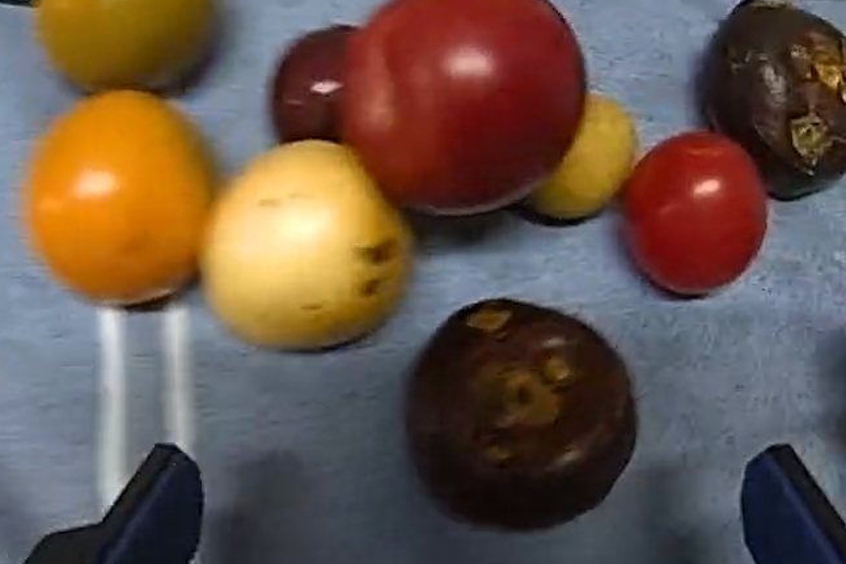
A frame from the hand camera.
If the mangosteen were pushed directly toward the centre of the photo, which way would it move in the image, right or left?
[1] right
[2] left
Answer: [2] left
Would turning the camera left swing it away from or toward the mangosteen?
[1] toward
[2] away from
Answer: [2] away from
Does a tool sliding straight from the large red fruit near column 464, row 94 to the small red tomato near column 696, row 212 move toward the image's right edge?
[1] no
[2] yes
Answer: [2] yes
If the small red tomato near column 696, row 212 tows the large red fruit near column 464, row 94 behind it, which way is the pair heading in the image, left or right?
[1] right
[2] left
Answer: [1] right
